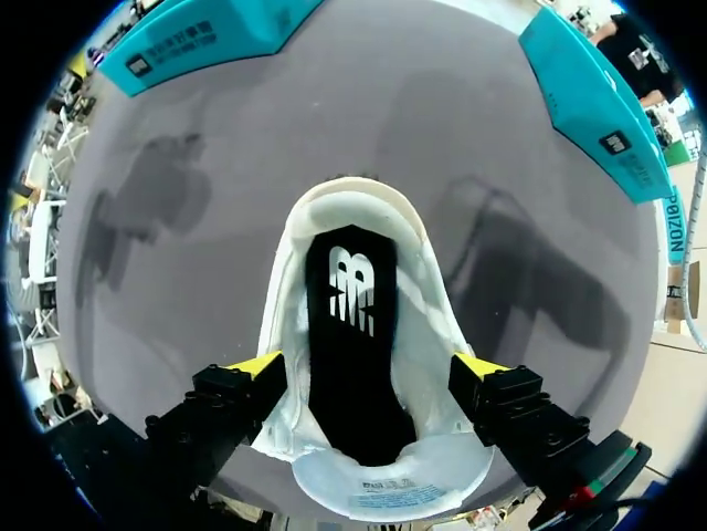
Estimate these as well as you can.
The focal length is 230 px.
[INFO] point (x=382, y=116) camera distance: 19.4 centimeters
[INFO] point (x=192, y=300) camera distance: 17.8 centimeters
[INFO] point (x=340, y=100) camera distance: 19.1 centimeters
